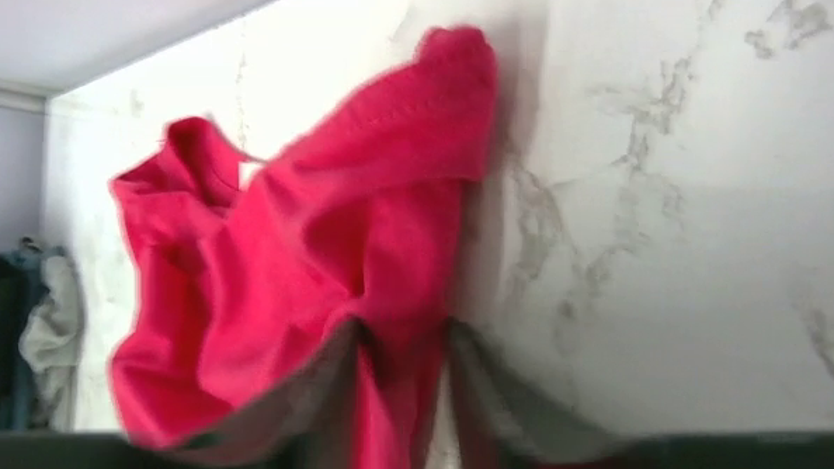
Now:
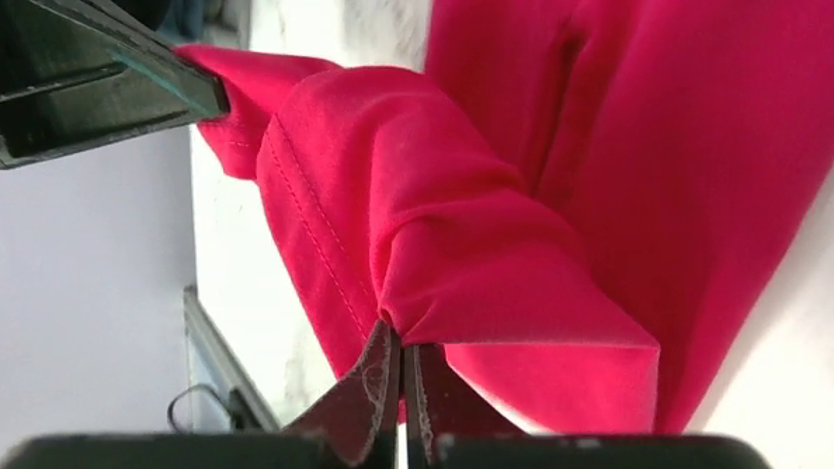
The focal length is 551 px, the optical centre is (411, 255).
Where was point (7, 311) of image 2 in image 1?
out of view
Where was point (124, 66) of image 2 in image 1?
out of view
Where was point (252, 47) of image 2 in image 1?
hidden
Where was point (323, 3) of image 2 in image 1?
hidden
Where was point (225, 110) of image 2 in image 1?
moved
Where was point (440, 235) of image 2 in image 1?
moved
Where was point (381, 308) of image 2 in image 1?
moved
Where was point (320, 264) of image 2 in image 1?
moved
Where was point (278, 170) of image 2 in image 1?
moved
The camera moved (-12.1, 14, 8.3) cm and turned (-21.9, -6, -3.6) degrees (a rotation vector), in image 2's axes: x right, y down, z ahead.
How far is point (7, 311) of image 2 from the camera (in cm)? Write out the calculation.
Same point in image 1: out of view, so can't triangulate
Depth by eye ≈ 68.6 cm
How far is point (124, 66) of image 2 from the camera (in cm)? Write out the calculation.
Same point in image 1: out of view, so can't triangulate
Depth by eye ≈ 19.4 cm
